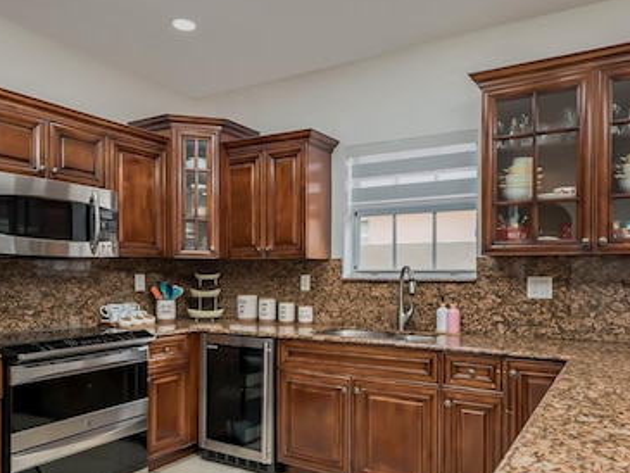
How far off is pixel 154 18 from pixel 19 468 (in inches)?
101

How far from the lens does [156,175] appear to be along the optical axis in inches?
148

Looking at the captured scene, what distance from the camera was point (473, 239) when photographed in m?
3.39

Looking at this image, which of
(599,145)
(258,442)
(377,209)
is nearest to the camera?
(599,145)

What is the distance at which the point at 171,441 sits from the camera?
10.8 feet

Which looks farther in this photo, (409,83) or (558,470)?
(409,83)

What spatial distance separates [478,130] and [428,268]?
941 millimetres

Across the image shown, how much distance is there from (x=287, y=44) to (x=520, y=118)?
5.18ft

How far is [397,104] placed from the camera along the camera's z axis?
145 inches

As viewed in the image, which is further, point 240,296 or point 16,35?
point 240,296

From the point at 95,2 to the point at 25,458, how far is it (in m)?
2.46

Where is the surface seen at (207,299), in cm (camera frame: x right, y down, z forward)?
(-88, 53, 429)

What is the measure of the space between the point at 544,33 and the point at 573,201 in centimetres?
113

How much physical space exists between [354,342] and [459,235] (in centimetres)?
108

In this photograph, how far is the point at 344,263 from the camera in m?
3.77

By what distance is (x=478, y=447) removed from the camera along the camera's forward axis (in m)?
2.57

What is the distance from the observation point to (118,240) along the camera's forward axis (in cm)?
341

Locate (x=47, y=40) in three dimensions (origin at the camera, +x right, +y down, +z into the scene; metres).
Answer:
(-1.73, -1.25, 3.56)

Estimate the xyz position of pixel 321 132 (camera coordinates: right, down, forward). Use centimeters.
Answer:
(6, -76, 397)

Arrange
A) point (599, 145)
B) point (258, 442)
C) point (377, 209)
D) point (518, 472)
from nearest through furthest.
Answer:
point (518, 472) < point (599, 145) < point (258, 442) < point (377, 209)

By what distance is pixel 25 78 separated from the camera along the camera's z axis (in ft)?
11.2

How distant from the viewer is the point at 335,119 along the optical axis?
12.9 feet

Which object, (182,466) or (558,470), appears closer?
(558,470)
